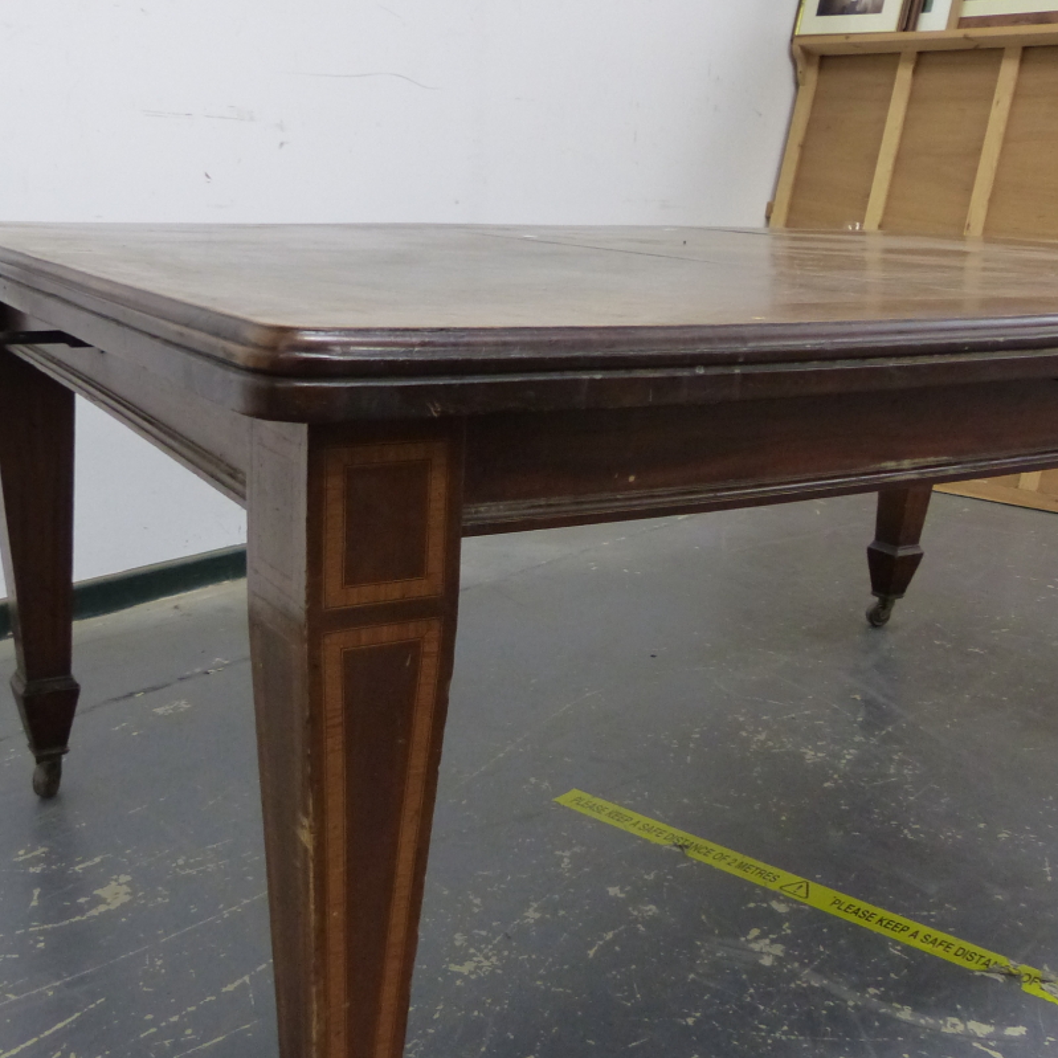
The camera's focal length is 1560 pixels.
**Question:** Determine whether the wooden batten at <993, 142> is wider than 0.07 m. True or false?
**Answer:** false

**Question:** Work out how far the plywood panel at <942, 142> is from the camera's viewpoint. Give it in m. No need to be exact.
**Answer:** 3.7 m

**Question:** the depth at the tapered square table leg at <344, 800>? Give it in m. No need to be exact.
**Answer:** 1.4 m

